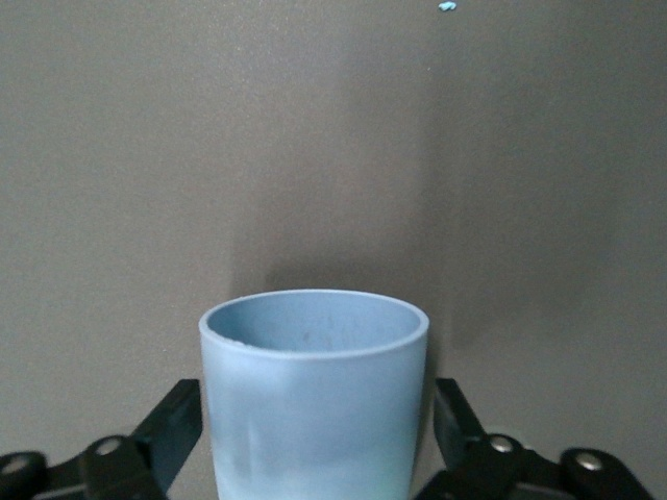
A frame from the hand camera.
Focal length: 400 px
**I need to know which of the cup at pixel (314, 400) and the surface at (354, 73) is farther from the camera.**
The surface at (354, 73) is further away.

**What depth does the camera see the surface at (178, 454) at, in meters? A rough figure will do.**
Its depth is about 0.13 meters.

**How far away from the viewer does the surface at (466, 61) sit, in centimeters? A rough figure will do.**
Around 18 centimeters.

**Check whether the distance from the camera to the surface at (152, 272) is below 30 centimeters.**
Yep.

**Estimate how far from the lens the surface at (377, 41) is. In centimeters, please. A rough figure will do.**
Estimated at 18 centimeters.

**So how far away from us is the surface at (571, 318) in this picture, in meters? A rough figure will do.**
It's 0.18 meters away.

